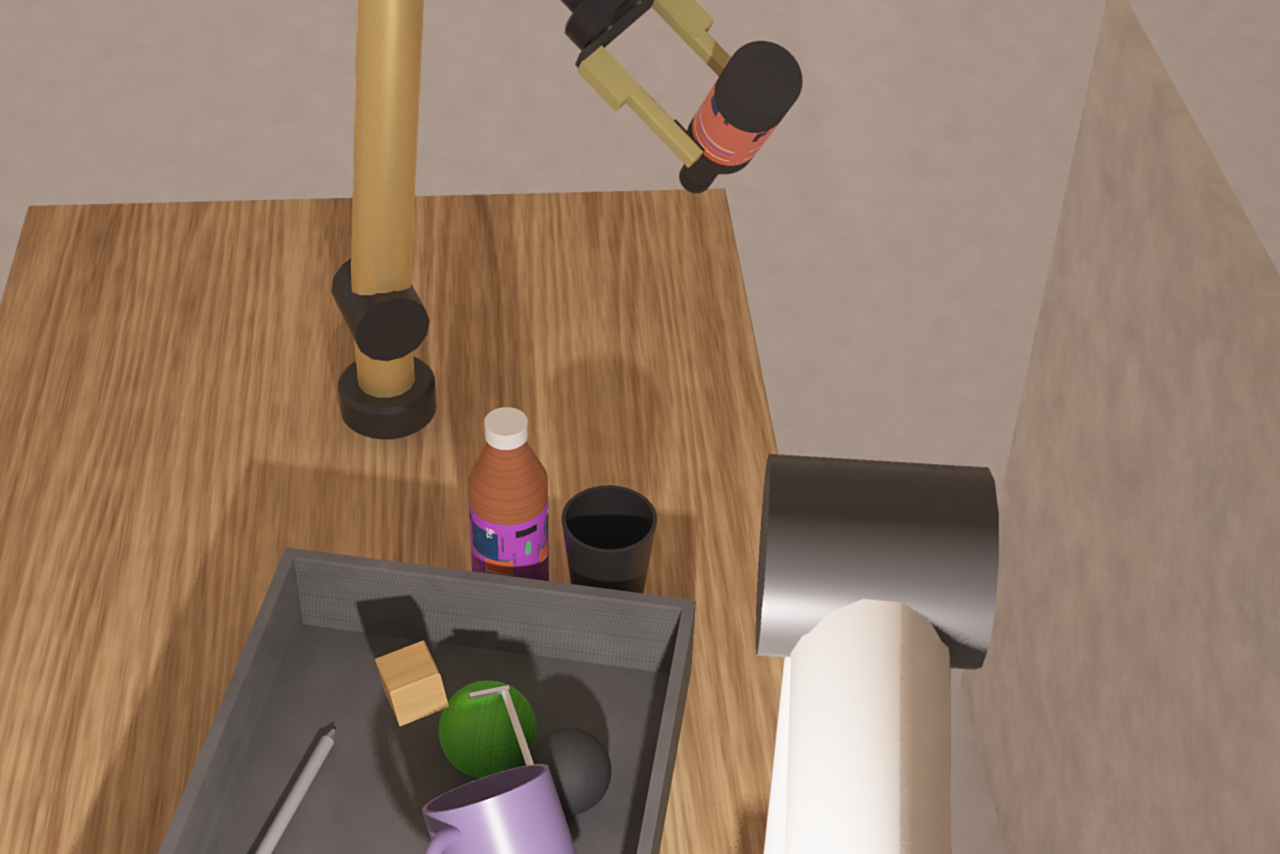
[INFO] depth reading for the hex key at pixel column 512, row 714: 4.1 ft
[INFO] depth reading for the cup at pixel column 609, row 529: 4.5 ft
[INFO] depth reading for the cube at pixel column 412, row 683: 4.1 ft
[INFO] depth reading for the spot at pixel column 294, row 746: 4.3 ft
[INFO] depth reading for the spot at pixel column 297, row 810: 4.1 ft
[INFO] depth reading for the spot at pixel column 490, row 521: 4.3 ft
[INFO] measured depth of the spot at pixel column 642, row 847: 3.8 ft
